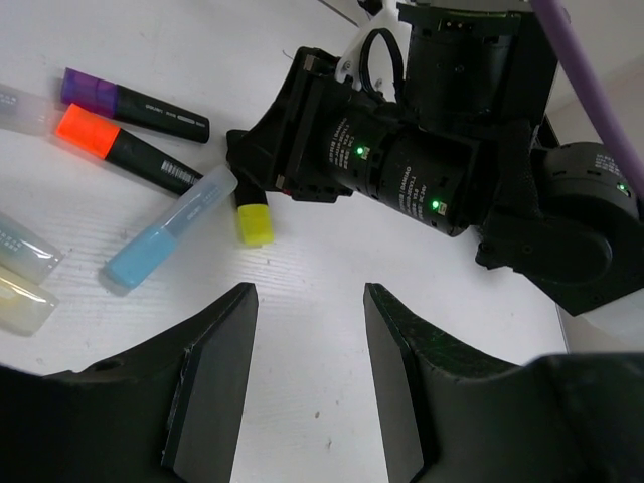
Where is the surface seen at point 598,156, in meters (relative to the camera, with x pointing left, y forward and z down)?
(-0.138, 0.196, -0.046)

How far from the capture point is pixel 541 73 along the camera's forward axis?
6.71 inches

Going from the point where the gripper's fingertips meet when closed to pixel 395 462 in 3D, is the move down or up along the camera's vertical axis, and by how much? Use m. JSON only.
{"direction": "down", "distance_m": 0.032}

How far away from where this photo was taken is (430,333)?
93mm

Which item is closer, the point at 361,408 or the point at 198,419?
the point at 198,419

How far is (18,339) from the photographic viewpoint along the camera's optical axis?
21.9cm

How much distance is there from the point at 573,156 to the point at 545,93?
0.04 metres

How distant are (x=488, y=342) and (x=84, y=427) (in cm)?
55.8

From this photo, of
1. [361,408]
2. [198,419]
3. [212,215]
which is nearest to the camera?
[198,419]

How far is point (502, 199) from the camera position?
184mm

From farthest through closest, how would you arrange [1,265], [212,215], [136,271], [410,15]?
[212,215]
[136,271]
[1,265]
[410,15]

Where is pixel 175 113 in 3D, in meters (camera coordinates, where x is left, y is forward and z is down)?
(0.117, 0.308, -0.105)

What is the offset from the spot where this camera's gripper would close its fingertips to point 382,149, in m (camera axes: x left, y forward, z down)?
(-0.039, 0.078, -0.073)

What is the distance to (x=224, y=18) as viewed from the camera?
389 mm

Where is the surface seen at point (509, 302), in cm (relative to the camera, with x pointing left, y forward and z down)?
(-28.6, 60.5, 8.5)

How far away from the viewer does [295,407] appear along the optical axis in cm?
31.9

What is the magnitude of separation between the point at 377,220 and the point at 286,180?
0.21m

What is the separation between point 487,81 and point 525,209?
0.06 metres

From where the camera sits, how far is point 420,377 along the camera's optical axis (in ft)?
0.22

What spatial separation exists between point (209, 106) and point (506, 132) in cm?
25.9

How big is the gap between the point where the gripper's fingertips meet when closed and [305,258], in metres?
0.22

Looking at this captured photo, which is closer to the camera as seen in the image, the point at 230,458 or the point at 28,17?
the point at 230,458

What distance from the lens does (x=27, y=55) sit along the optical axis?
264mm

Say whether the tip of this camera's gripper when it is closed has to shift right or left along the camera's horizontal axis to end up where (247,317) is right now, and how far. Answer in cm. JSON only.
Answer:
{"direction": "left", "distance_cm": 2.0}

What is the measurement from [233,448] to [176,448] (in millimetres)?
48

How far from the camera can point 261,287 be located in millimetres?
330

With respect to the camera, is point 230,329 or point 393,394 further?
point 230,329
